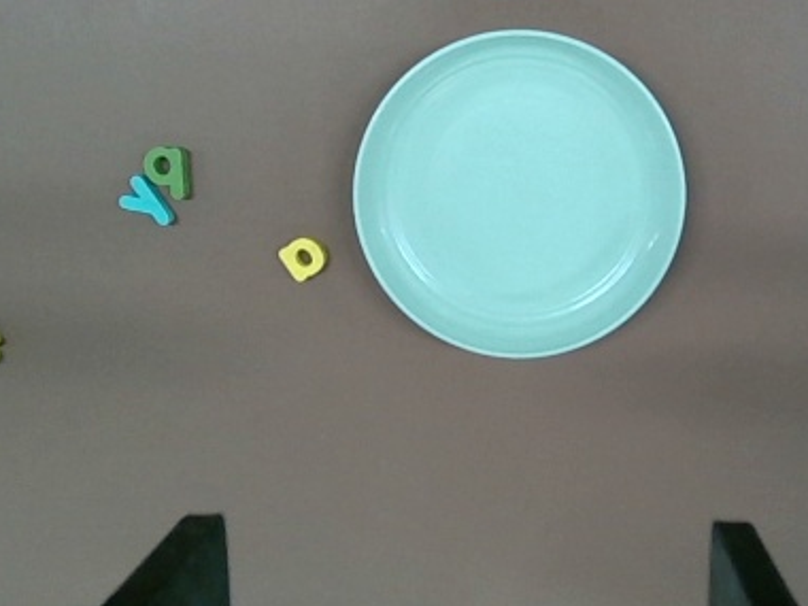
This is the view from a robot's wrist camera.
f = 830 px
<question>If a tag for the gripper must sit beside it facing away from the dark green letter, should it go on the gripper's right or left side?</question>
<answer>right</answer>
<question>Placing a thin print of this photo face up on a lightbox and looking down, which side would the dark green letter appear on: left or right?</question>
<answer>left</answer>
